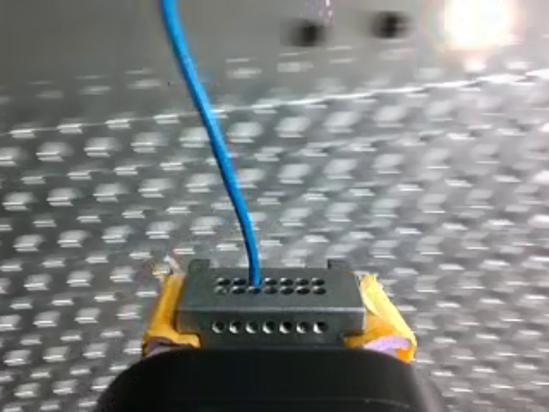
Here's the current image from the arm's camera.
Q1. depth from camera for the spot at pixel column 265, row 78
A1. about 20.5 cm

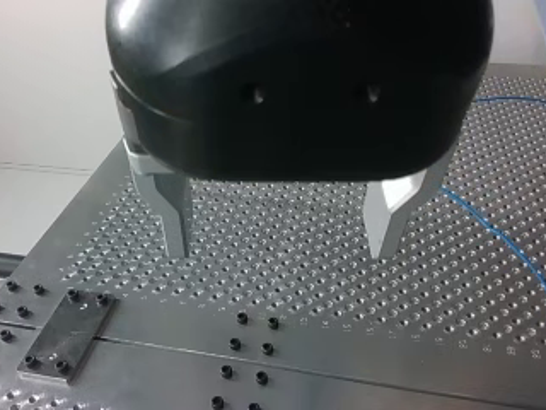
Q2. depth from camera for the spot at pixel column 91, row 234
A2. about 58.6 cm

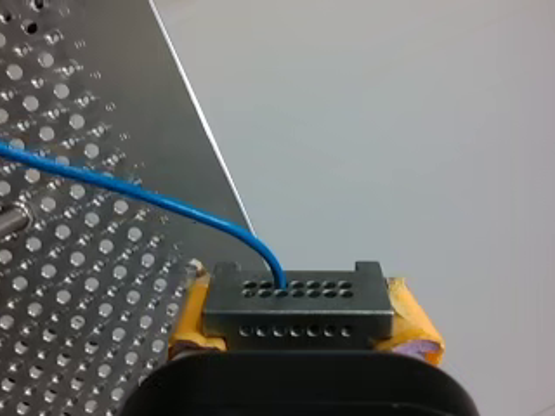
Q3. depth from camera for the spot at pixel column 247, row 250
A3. about 36.9 cm

